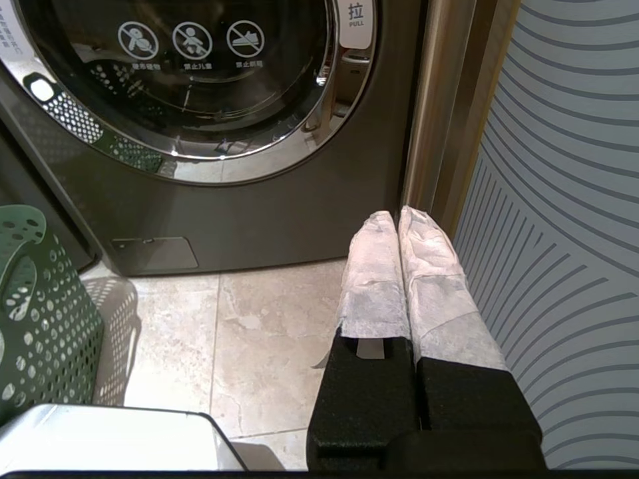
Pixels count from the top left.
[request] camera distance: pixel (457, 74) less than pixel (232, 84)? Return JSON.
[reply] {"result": true}
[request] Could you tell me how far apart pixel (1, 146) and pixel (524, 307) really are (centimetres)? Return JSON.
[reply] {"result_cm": 90}
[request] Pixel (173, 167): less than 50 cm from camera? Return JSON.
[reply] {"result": false}
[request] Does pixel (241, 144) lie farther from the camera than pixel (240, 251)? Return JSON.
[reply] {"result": false}
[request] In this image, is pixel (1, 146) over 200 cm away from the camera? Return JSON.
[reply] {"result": false}
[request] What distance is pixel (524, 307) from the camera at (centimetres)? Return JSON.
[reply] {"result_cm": 32}
